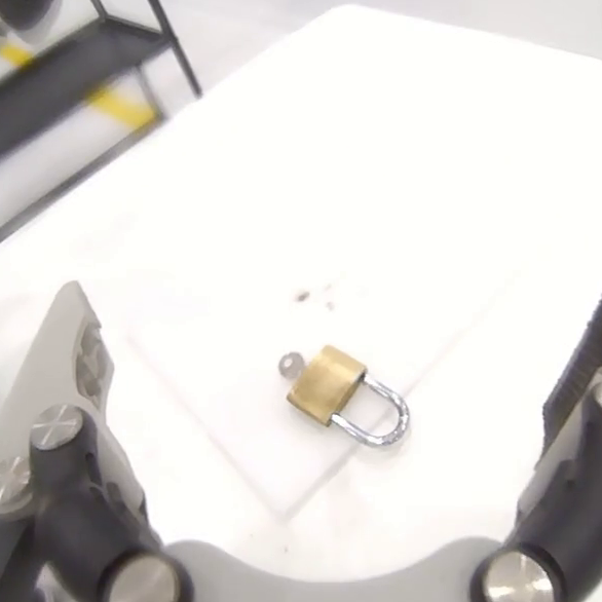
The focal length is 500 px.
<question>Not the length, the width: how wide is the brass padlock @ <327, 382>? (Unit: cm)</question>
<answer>About 4.5 centimeters, judging by the image.</answer>
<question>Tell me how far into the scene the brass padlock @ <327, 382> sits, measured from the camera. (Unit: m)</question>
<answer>About 0.314 meters from the camera.</answer>
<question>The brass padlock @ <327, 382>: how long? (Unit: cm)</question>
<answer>9.6 centimeters, roughly.</answer>
